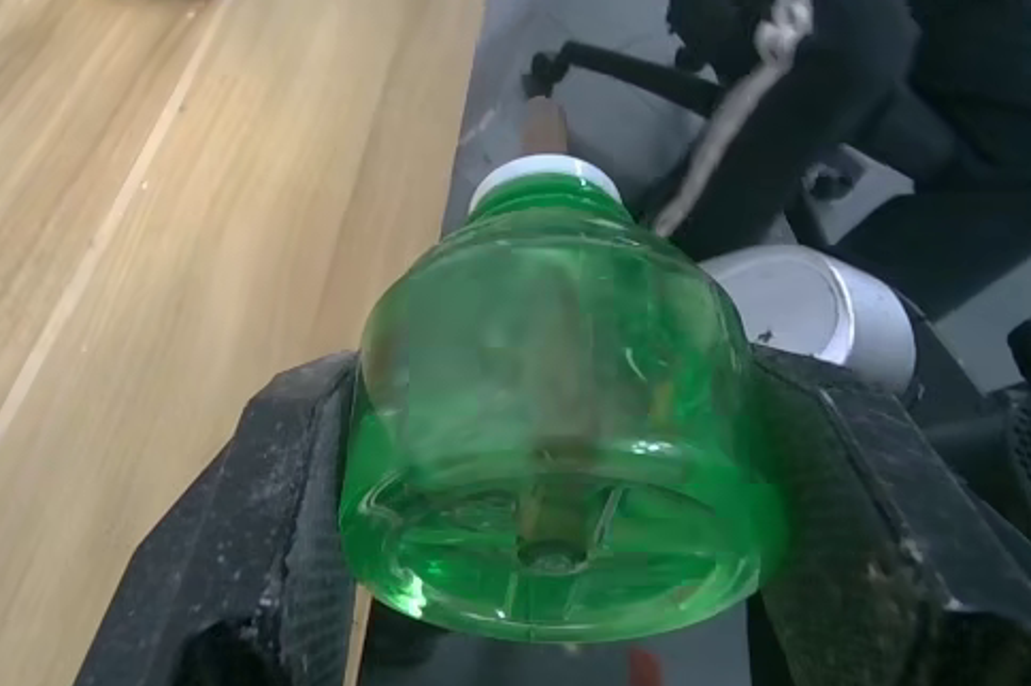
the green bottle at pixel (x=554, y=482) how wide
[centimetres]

It measures about 4.2 cm.

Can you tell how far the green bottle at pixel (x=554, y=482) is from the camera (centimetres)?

The depth is 7.2 cm.

